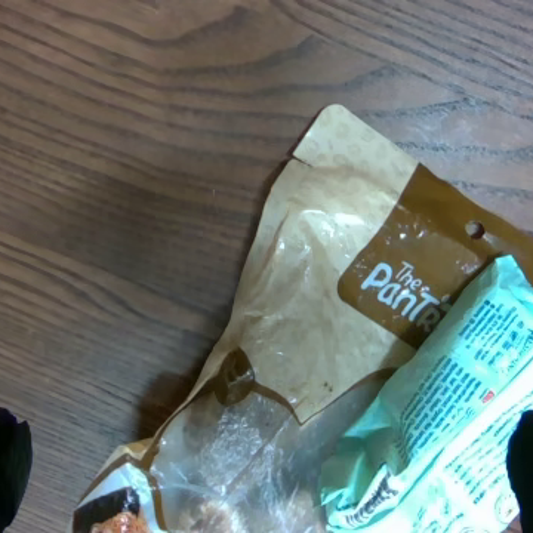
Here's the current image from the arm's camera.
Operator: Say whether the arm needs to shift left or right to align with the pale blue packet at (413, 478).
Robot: Right, as far as I can tell.
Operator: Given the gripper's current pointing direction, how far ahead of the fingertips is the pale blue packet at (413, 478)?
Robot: 5 cm in the pointing direction.
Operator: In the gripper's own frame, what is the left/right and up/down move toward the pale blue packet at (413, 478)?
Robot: It's 6 cm right and 7 cm down.
